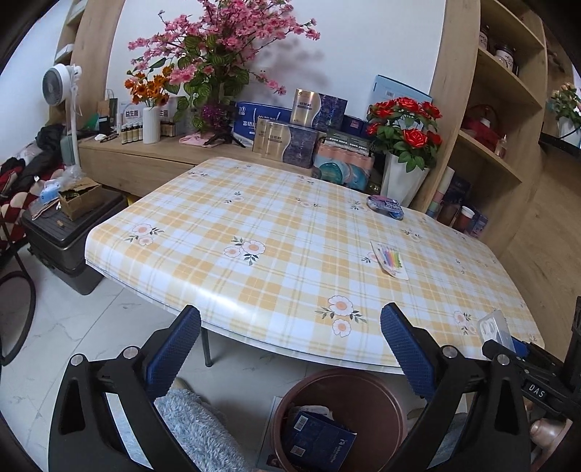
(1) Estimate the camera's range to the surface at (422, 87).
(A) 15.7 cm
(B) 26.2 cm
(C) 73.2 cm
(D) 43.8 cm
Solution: C
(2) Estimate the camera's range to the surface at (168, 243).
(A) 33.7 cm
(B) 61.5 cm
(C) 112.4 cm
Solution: A
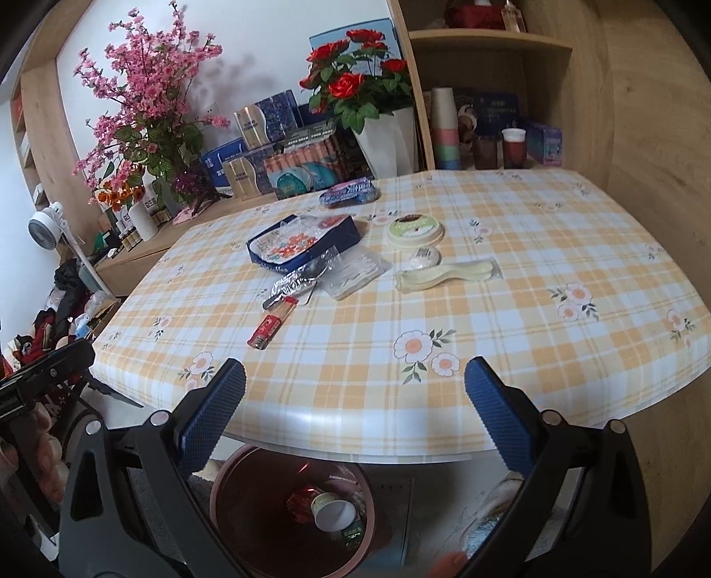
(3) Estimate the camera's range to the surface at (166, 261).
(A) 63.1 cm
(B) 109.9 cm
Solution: A
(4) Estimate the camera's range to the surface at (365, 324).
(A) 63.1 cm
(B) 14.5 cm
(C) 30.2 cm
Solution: C
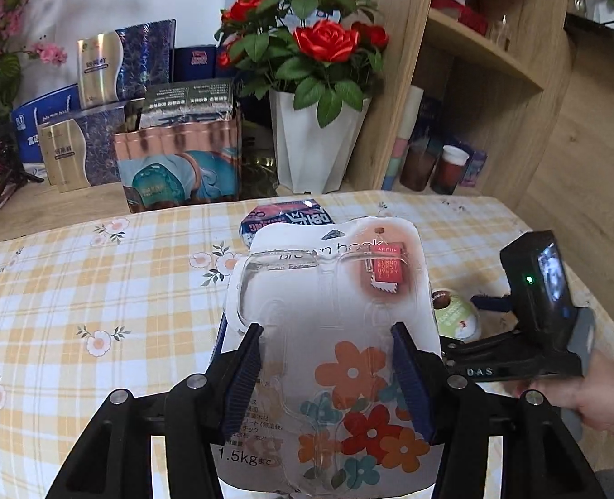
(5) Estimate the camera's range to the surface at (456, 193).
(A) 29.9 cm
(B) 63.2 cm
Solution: B
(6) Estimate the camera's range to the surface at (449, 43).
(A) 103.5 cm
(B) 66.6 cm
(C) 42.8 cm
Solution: C
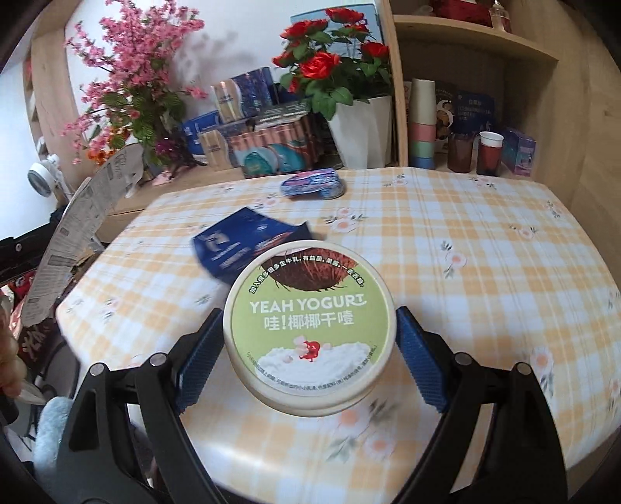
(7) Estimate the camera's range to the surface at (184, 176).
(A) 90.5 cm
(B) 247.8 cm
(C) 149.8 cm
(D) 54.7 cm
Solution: A
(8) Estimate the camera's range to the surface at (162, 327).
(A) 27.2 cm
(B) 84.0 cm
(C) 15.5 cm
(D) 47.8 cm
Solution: A
